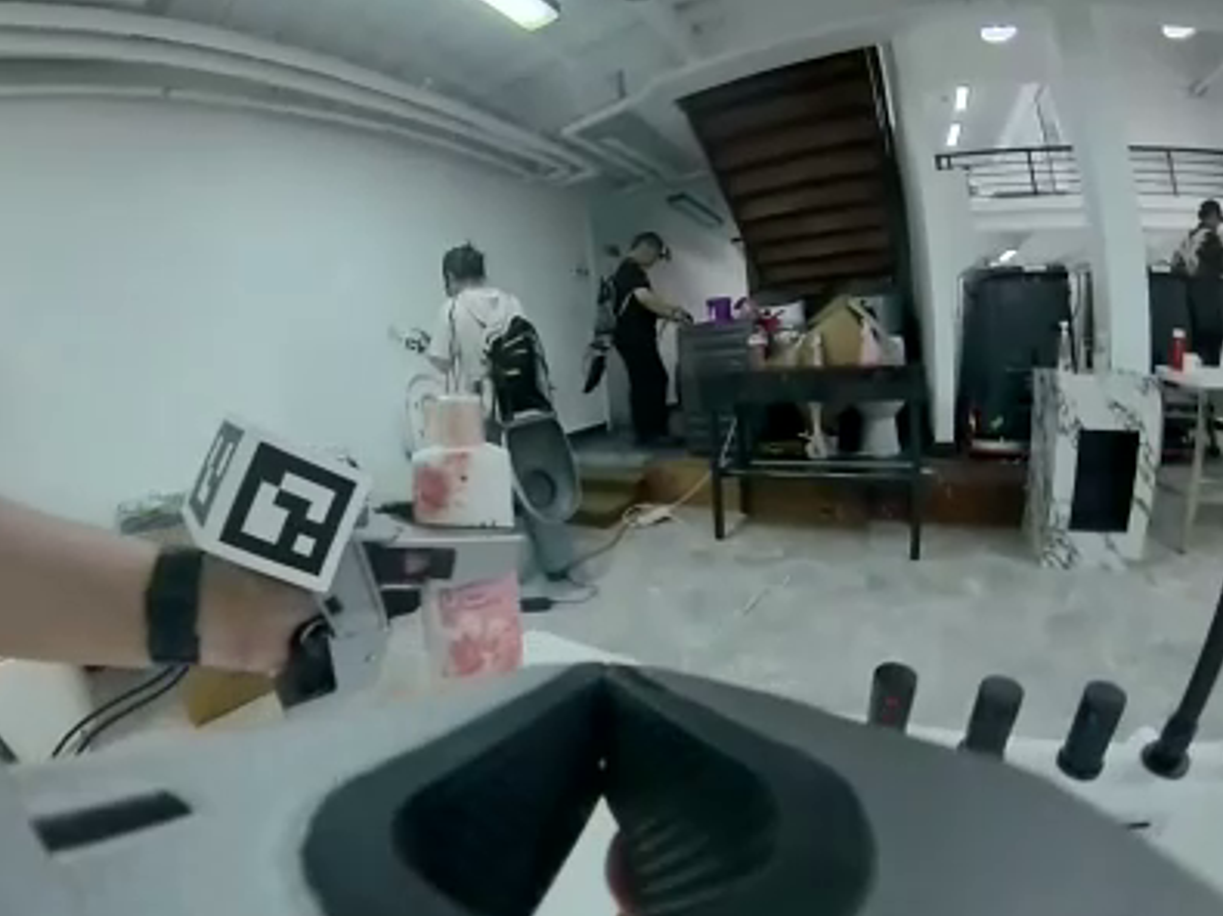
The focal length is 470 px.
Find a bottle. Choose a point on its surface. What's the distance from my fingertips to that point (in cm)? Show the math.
Where the fingertips would meet: at (594, 658), depth ≈ 10.7 cm
Bottle: at (462, 481), depth ≈ 28.5 cm
Forward = object depth − fingertip depth = 28.5 − 10.7 = 17.8 cm
Right of the fingertips ≈ -9.4 cm
Down from the fingertips ≈ -2.6 cm
Straight-line distance = √(forward² + right² + down²) = √(17.8² + (-9.4)² + (-2.6)²) = 20.3 cm
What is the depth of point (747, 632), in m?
1.56
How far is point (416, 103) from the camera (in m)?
2.12
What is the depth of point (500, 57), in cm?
228.4
